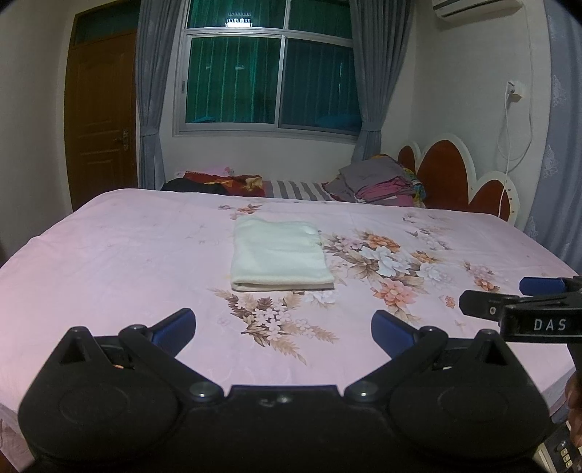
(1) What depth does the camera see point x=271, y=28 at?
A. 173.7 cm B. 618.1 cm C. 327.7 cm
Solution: A
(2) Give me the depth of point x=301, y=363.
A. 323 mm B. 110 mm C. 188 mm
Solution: A
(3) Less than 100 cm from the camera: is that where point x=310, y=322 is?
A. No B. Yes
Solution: B
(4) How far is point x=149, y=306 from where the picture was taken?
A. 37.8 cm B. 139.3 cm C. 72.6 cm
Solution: A
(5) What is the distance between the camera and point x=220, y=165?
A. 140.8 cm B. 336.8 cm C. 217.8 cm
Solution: C
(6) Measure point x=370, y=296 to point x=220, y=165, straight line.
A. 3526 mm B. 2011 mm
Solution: B
